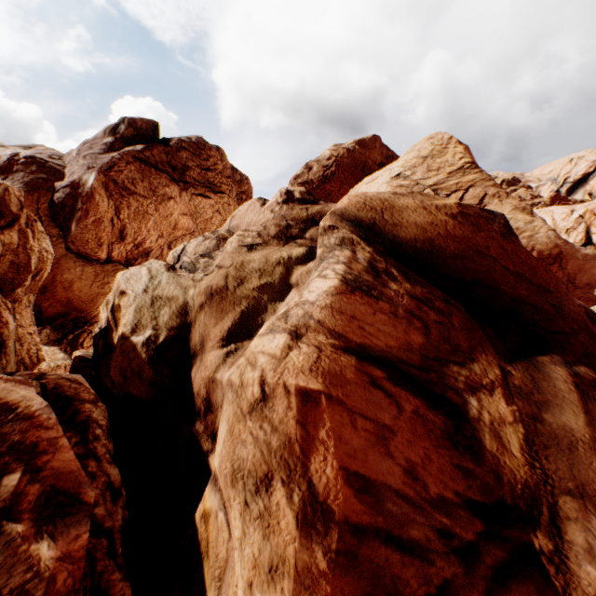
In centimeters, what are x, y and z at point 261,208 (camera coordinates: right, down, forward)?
(-146, -358, 1186)

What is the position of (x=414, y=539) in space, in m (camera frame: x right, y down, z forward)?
(1.38, 2.86, 3.52)

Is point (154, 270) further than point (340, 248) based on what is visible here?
Yes

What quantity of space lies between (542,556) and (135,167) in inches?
1231

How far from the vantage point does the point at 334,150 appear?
56.2 m

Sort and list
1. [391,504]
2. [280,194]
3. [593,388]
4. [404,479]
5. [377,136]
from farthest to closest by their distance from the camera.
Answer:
[377,136]
[280,194]
[593,388]
[404,479]
[391,504]

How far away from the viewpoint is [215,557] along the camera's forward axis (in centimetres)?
469

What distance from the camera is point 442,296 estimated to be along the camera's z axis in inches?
238

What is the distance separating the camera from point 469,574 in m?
3.56

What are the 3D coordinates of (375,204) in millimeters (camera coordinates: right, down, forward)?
(1849, -2225, 7086)

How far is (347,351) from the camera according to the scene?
464cm

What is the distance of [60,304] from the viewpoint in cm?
2211

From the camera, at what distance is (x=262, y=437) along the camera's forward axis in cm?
373

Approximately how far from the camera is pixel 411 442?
13.8 feet

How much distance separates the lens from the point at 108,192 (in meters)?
23.6

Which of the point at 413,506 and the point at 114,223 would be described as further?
the point at 114,223

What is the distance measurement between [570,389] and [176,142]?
34093mm

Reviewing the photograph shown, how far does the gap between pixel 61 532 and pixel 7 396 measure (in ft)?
6.33

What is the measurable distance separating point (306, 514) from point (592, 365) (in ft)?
20.9

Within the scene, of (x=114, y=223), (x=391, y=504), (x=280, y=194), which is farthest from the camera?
(x=114, y=223)

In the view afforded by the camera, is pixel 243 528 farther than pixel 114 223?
No

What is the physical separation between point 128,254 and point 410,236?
24.9m

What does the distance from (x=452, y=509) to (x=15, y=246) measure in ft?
39.9
